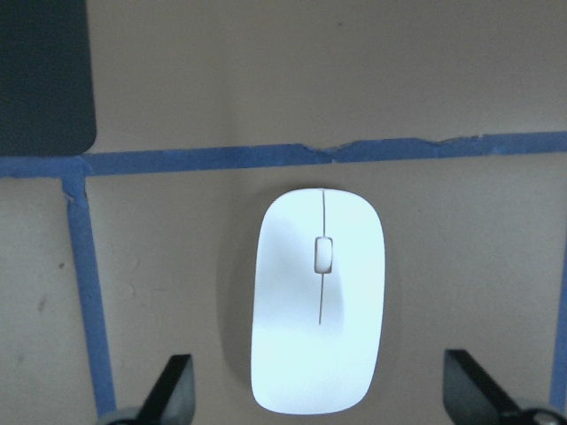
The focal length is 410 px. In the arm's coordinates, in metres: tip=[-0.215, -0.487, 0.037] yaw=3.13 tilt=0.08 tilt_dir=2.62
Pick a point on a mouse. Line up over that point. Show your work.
Mouse: pixel (319, 323)
Going straight down, the gripper lands at: (304, 321)
Gap right in the image ~ 0.007 m
Gap up in the image ~ -0.001 m
Image right, in the arm's axes = (cos(yaw), sin(yaw)) = (cos(3.13), sin(3.13)) = (-1.000, 0.012)
Image up, in the arm's axes = (-sin(yaw), cos(yaw)) = (-0.012, -1.000)
Move = gap right * image right + gap up * image up = 0.007 * (-1.000, 0.012) + (-0.001) * (-0.012, -1.000) = (-0.007, 0.001) m
Target = tip + move = (-0.215, -0.487) + (-0.007, 0.001) = (-0.222, -0.486) m
Distance to move = sqrt((-0.007)**2 + 0.001**2) = 0.007 m
Already lined up (within 0.02 m)? 0.007 < 0.02, so yes
